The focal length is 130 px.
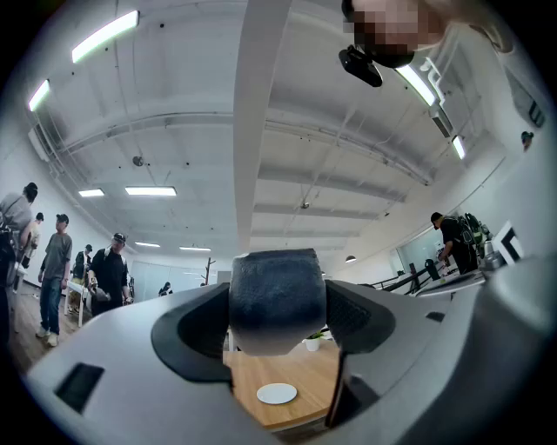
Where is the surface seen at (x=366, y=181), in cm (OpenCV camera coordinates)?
(259.7, -117.2, 333.3)

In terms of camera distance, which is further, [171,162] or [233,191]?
[233,191]

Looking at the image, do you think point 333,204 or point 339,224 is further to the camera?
point 339,224

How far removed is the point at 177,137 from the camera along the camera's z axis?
190.1 cm

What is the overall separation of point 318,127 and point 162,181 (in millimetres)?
3765

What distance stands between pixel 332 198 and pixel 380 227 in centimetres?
353.0

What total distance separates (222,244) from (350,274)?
7061mm

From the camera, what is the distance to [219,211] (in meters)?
4.028

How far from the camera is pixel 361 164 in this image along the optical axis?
2.820 meters

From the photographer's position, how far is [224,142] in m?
2.189

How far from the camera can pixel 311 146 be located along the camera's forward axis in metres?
2.422

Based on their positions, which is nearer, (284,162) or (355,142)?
(355,142)

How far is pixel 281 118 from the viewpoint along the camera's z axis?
1.738 m

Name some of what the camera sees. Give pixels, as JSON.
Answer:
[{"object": "plate", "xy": [277, 394]}]

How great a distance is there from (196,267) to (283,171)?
5.472 metres

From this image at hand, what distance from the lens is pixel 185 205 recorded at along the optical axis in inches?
141.09

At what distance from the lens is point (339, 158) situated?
8.430 feet

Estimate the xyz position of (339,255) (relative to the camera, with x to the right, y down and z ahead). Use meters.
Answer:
(3.683, 2.029, 7.274)
